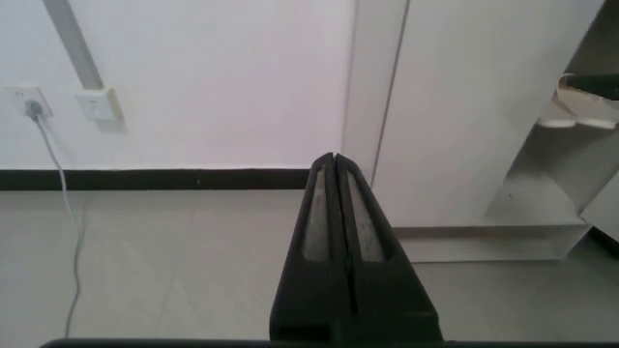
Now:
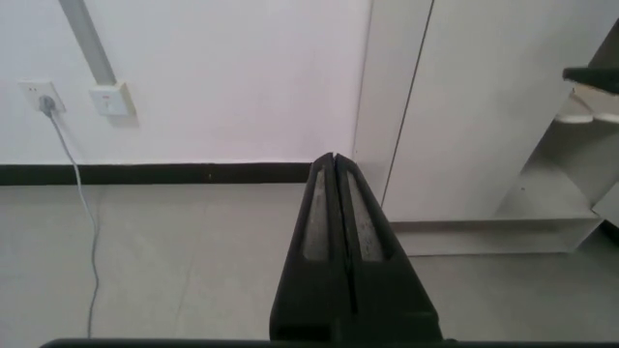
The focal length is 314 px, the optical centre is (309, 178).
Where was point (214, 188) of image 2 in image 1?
[202, 195]
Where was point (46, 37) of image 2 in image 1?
[33, 41]
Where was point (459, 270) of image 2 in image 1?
[448, 277]
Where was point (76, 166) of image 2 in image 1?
[62, 171]
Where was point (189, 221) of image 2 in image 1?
[175, 227]
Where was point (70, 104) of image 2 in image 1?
[56, 109]
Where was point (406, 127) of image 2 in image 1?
[388, 130]
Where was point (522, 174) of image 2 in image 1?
[509, 179]
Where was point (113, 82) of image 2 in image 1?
[100, 87]
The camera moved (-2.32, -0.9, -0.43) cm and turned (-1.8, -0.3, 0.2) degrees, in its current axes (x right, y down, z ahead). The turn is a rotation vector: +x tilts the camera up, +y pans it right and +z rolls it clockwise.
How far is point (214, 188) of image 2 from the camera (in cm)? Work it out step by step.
Match in image 1: (202, 195)
Lens distortion: small
With the camera's turn undone = (202, 195) rotated by (1.8, 0.3, -0.2) degrees = (204, 185)
Parallax in x = 204 − 214 = -10 px
Pixels from centre = 204 − 309 = -105 px
Depth = (focal length × move right − pixels from centre × move ahead) ÷ parallax = (314 × (-2.32) − (-105) × (-0.43)) ÷ (-10) = (-728.48 − 45.15) ÷ (-10) = -773.63 ÷ (-10) = 77.4 cm
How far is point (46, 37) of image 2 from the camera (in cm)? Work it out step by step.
Match in image 1: (33, 41)
Lens distortion: small
With the camera's turn undone = (33, 41) rotated by (1.8, 0.3, -0.2) degrees = (31, 31)
Parallax in x = 31 − 46 = -15 px
Pixels from centre = 31 − 309 = -278 px
Depth = (focal length × move right − pixels from centre × move ahead) ÷ parallax = (314 × (-2.32) − (-278) × (-0.43)) ÷ (-15) = (-728.48 − 119.54) ÷ (-15) = -848.02 ÷ (-15) = 56.5 cm
